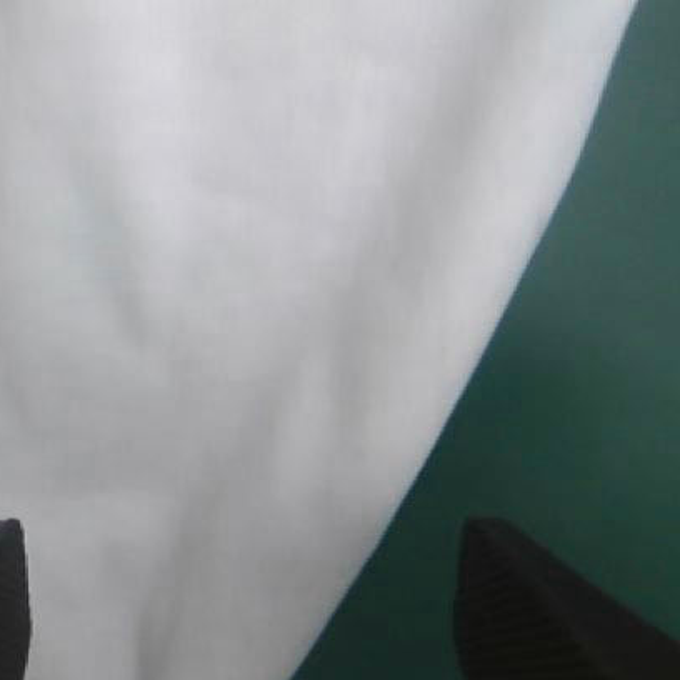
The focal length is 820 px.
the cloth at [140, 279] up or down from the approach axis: Up.
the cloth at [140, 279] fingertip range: 0.063m.
